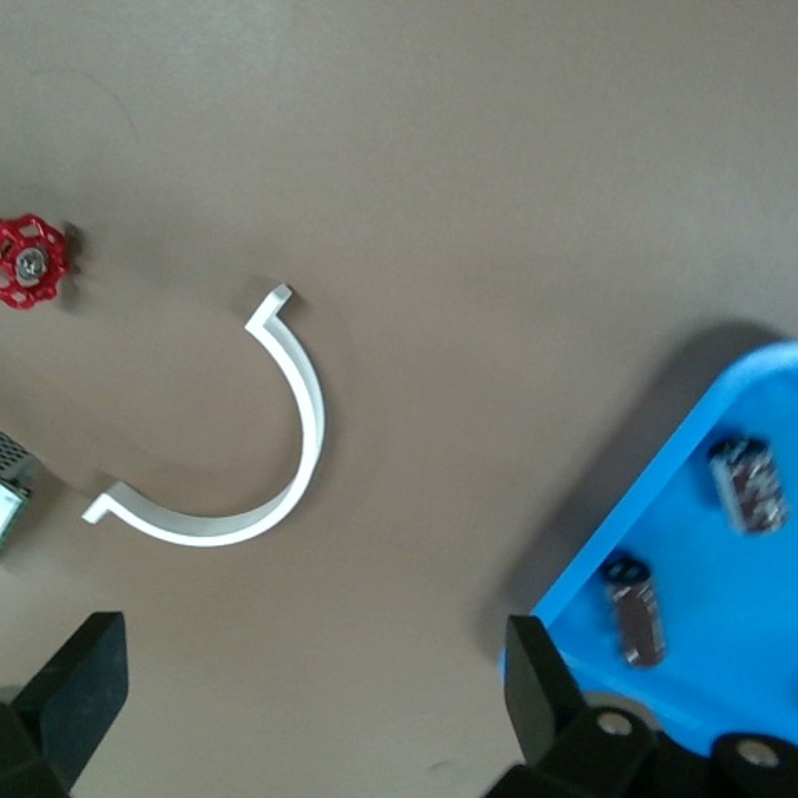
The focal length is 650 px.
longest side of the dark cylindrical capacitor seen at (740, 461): 52 mm
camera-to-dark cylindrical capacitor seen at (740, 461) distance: 326 mm
